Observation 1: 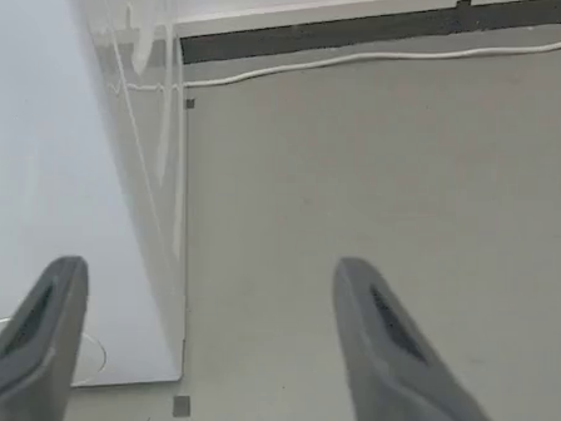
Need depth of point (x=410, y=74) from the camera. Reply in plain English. Point (x=410, y=74) appears at a camera distance of 86.4 cm.
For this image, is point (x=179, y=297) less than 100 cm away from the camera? Yes
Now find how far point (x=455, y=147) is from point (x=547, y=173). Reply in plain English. The direct distance between point (x=547, y=173) and point (x=455, y=147) works out to 10.3 cm.
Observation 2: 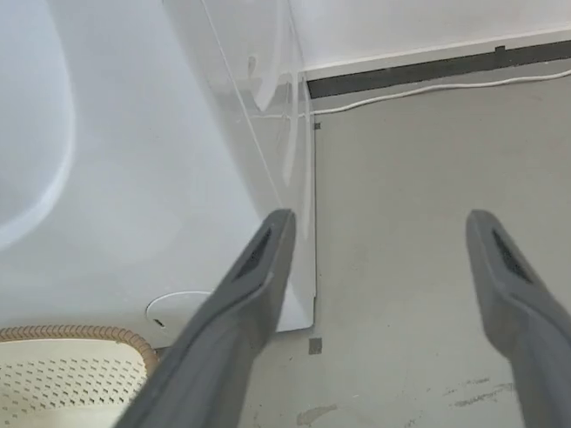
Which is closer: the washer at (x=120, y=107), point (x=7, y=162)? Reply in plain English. Of the washer at (x=120, y=107) and point (x=7, y=162), the camera is closer to the washer at (x=120, y=107).
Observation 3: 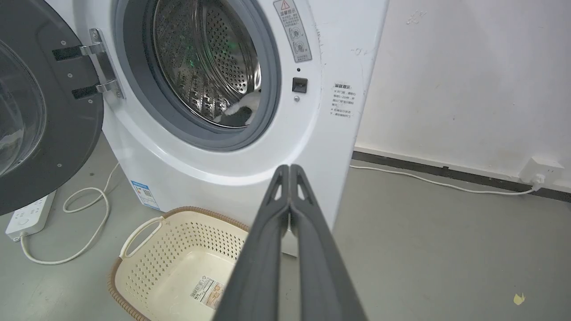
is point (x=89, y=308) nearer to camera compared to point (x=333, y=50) No
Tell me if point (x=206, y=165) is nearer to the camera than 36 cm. No
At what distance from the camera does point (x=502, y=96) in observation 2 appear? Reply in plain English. Point (x=502, y=96) in observation 2 sits 75.0 cm from the camera.
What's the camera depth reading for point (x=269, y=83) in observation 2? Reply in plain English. Point (x=269, y=83) in observation 2 is at a depth of 47.1 cm.
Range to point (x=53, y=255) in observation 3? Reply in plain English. Point (x=53, y=255) in observation 3 lies at roughly 60.1 cm from the camera.
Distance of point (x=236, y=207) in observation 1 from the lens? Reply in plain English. Along the camera's viewing axis, point (x=236, y=207) in observation 1 is 70.8 cm out.
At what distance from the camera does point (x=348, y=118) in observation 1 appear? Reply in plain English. Seen from the camera, point (x=348, y=118) in observation 1 lies at a depth of 80.8 cm.
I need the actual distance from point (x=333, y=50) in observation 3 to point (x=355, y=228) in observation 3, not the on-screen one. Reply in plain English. As the crow flies, point (x=333, y=50) in observation 3 to point (x=355, y=228) in observation 3 is 57.2 cm.
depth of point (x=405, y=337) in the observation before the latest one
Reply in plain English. Seen from the camera, point (x=405, y=337) in the observation before the latest one lies at a depth of 51.0 cm.
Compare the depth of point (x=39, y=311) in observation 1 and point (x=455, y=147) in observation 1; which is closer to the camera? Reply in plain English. Of point (x=39, y=311) in observation 1 and point (x=455, y=147) in observation 1, the one in front from the camera's view is point (x=39, y=311) in observation 1.
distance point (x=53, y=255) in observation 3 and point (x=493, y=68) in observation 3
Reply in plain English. Measured point to point, point (x=53, y=255) in observation 3 and point (x=493, y=68) in observation 3 are 142.7 cm apart.
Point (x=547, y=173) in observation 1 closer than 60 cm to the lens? No
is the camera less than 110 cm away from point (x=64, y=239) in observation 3 Yes
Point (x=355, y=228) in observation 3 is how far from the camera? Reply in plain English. The z-distance from the camera to point (x=355, y=228) in observation 3 is 68.9 cm.
